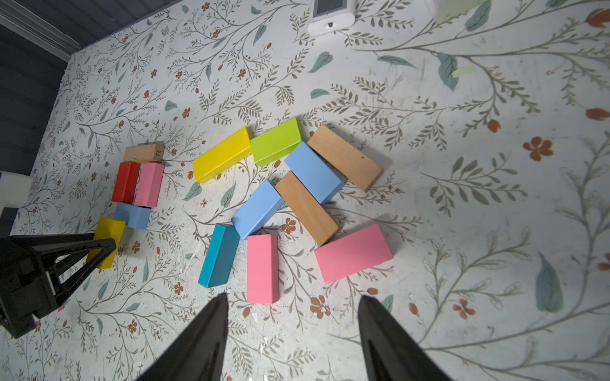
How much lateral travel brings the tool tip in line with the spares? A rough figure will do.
right by 10 millimeters

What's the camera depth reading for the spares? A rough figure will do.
209 millimeters

